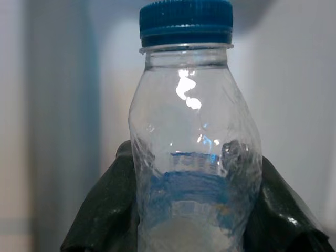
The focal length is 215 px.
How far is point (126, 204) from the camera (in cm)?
5.9
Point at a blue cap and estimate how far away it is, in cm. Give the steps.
Pixel: (186, 21)
Edge pixels: (139, 24), (232, 20)
Size in the image = sqrt((232 - 139)^2 + (24 - 20)^2) = 93 px
Real size ≈ 2.7 cm
Depth = focal length * real size / size in the image = 215 * 2.7 / 93 = 6.2 cm
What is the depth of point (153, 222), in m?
0.064
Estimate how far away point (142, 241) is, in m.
0.068
